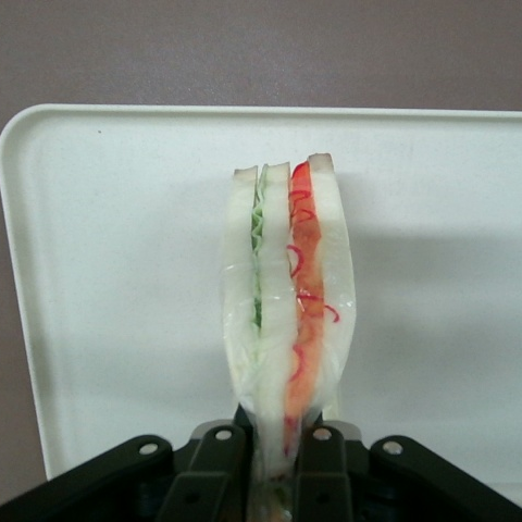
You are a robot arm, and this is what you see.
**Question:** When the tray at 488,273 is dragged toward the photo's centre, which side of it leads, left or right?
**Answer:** left

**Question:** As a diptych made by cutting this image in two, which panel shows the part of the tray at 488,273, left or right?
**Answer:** right

